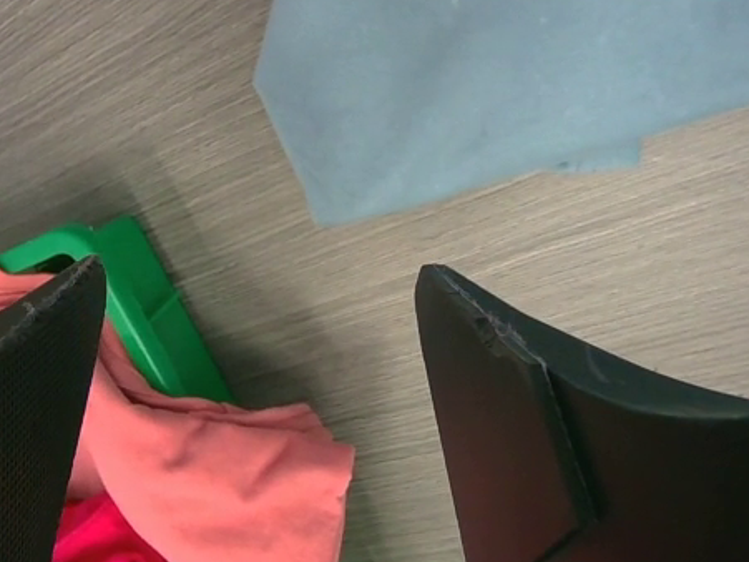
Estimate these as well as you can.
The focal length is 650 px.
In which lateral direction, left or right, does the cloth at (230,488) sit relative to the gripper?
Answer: left
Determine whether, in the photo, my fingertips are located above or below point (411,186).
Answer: below
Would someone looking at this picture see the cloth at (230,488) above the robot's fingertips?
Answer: no
